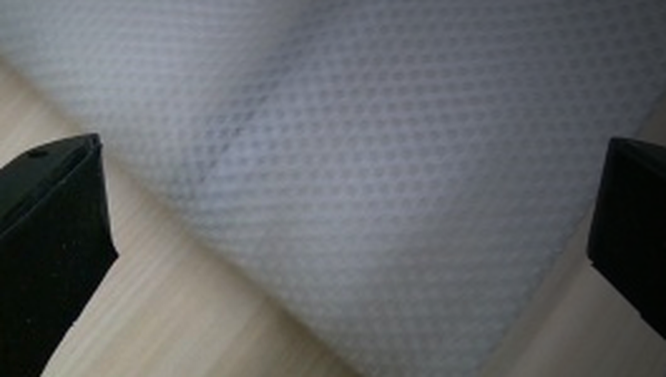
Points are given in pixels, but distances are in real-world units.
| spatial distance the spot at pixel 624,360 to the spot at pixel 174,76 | 16cm |
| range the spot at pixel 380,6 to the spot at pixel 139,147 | 8cm |
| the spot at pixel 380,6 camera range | 16cm |
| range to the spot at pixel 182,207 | 16cm |
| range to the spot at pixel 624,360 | 17cm |
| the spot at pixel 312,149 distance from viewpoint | 15cm |
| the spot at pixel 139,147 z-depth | 16cm |
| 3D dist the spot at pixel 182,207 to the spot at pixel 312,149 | 4cm |
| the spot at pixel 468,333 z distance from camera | 15cm |
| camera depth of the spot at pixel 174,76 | 16cm |
